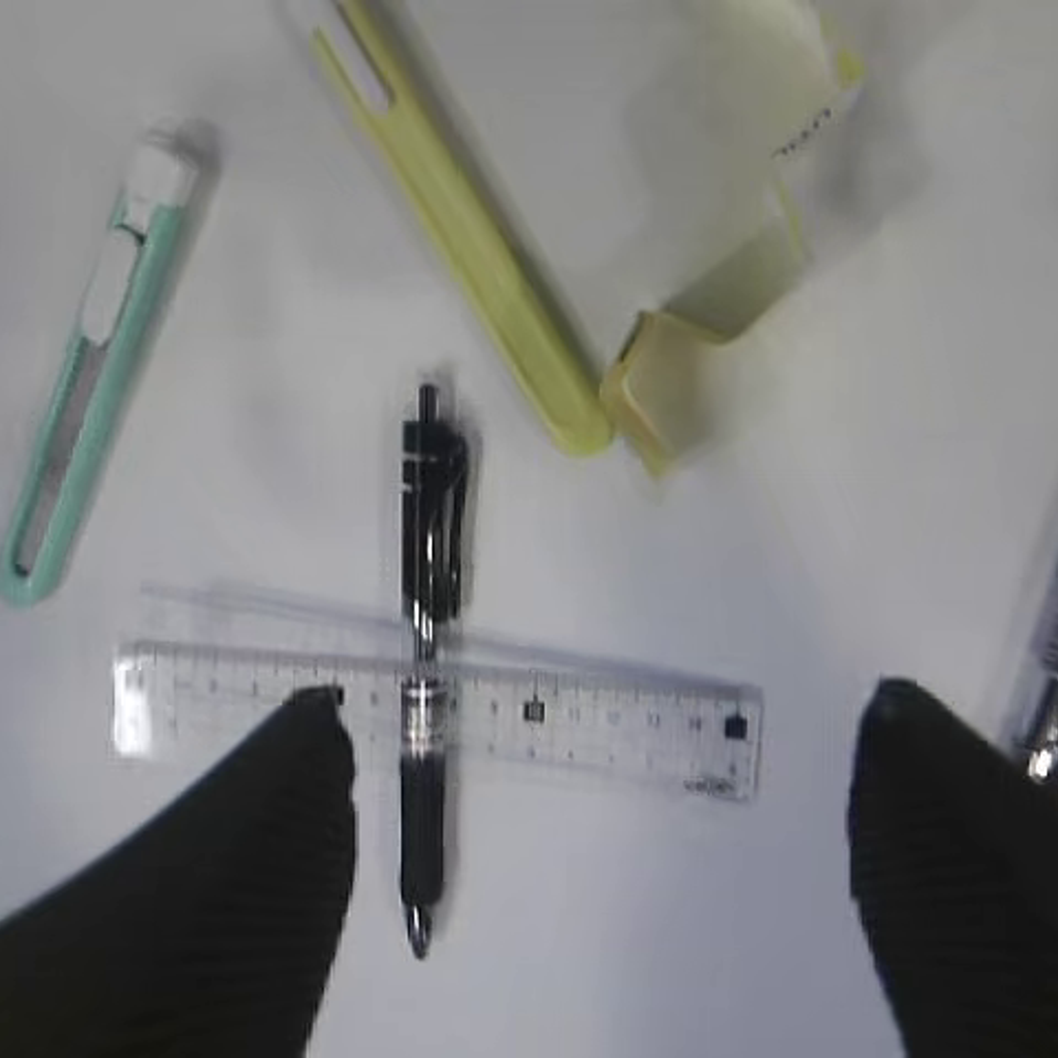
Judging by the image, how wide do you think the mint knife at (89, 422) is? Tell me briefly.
The true width of the mint knife at (89, 422) is 0.7 in.
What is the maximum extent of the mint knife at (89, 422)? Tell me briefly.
At full length, the mint knife at (89, 422) measures close to 5.2 in.
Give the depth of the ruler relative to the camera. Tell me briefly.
Seen from the camera, the ruler lies at a depth of 10.7 in.
